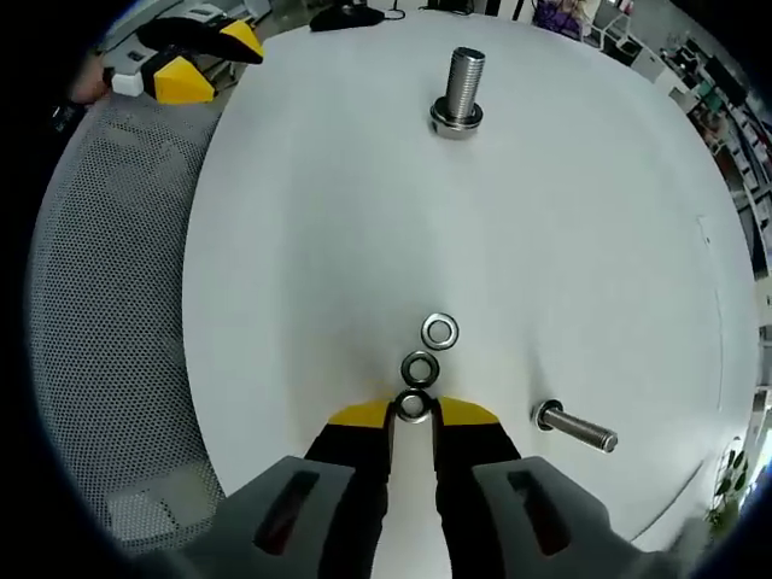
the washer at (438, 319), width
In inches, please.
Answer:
0.7 in.
